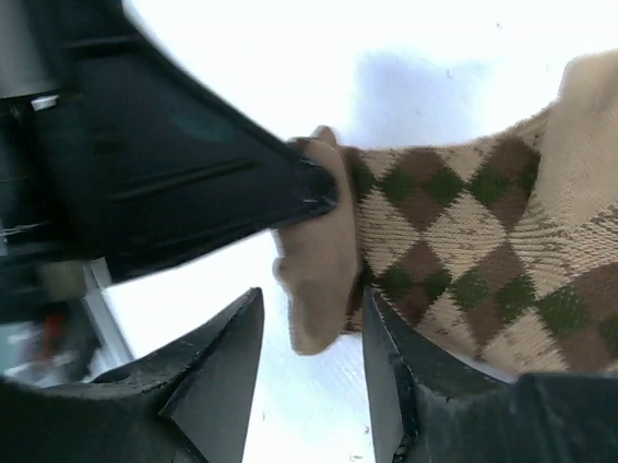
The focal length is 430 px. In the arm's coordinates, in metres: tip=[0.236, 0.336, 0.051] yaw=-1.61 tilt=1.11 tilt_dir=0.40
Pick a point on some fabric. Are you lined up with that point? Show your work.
Fabric: pixel (515, 244)
Where the gripper would land, going straight down: (349, 298)
Gap right in the image ≈ 0.058 m
Gap up in the image ≈ 0.019 m
Image right, in the arm's axes = (cos(yaw), sin(yaw)) = (cos(-1.61), sin(-1.61)) = (-0.039, -0.999)
Image up, in the arm's axes = (-sin(yaw), cos(yaw)) = (0.999, -0.039)
Move = gap right × image right + gap up × image up = 0.058 × (-0.039, -0.999) + 0.019 × (0.999, -0.039) = (0.017, -0.059) m
Goal = tip + move = (0.236, 0.336) + (0.017, -0.059) = (0.253, 0.277) m
Distance to move = √(0.017² + (-0.059)²) = 0.061 m
Lined up (within 0.02 m)? 0.061 ≥ 0.02, so no
